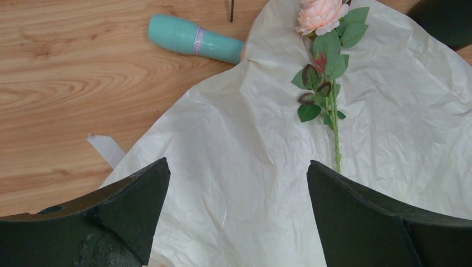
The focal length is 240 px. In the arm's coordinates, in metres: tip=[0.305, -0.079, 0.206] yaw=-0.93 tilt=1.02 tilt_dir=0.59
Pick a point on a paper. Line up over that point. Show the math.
Paper: at (233, 139)
Where the gripper would land: (225, 163)
Error right in the image ≈ 0.009 m
Error up in the image ≈ 0.032 m
Image right, in the arm's axes = (cos(yaw), sin(yaw)) = (cos(-0.93), sin(-0.93)) = (0.598, -0.802)
Image up, in the arm's axes = (-sin(yaw), cos(yaw)) = (0.802, 0.598)
Move = error right × image right + error up × image up = 0.009 × (0.598, -0.802) + 0.032 × (0.802, 0.598) = (0.031, 0.012) m
New position = tip + move = (0.305, -0.079) + (0.031, 0.012) = (0.336, -0.067) m
Length of the move = √(0.031² + 0.012²) = 0.033 m
Lined up to begin with (within 0.02 m)? 0.033 ≥ 0.02, so no
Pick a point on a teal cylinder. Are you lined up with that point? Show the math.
Teal cylinder: at (176, 33)
Where the gripper would land: (225, 163)
Error right in the image ≈ -0.069 m
Error up in the image ≈ 0.166 m
Image right, in the arm's axes = (cos(yaw), sin(yaw)) = (cos(-0.93), sin(-0.93)) = (0.598, -0.802)
Image up, in the arm's axes = (-sin(yaw), cos(yaw)) = (0.802, 0.598)
Move = error right × image right + error up × image up = -0.069 × (0.598, -0.802) + 0.166 × (0.802, 0.598) = (0.092, 0.155) m
New position = tip + move = (0.305, -0.079) + (0.092, 0.155) = (0.397, 0.076) m
Length of the move = √(0.092² + 0.155²) = 0.180 m
Lined up (within 0.02 m)? 0.180 ≥ 0.02, so no
